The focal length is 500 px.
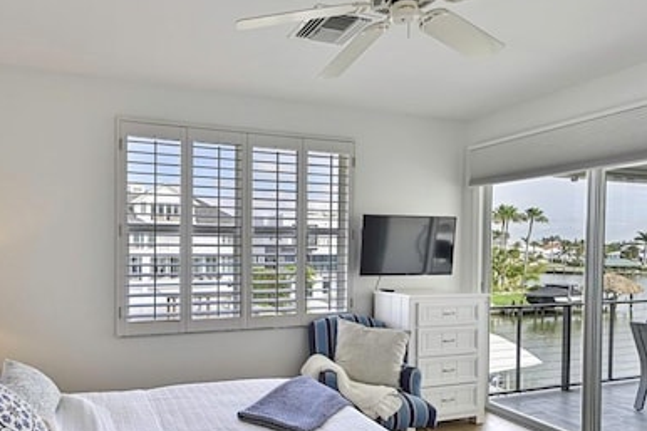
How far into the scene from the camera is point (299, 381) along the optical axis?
99.9 inches

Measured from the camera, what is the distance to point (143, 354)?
10.7ft

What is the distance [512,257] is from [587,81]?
144 cm

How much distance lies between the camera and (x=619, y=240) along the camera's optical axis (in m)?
3.61

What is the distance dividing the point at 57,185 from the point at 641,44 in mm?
3487

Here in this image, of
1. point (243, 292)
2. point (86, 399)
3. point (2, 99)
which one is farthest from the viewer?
point (243, 292)

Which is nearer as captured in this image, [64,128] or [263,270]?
[64,128]

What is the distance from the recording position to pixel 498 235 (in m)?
4.51

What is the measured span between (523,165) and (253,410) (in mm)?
2936

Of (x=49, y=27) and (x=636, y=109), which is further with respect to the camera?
(x=636, y=109)

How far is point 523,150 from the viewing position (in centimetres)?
411

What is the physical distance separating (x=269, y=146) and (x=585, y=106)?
216 cm

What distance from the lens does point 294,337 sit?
12.5 feet

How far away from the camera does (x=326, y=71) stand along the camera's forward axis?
2.43 metres

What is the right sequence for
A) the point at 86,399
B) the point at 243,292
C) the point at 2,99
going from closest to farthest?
the point at 86,399
the point at 2,99
the point at 243,292

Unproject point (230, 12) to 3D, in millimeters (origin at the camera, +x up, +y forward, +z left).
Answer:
(951, 2421, 454)

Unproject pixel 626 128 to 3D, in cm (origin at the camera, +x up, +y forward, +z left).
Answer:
(52, 344, -184)

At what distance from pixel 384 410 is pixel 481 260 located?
199 centimetres

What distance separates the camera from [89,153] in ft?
10.4

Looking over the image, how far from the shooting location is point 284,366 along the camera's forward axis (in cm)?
378

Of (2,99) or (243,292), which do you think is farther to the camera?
(243,292)

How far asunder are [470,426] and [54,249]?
3357mm

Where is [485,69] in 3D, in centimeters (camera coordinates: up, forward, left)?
(89, 336, -98)
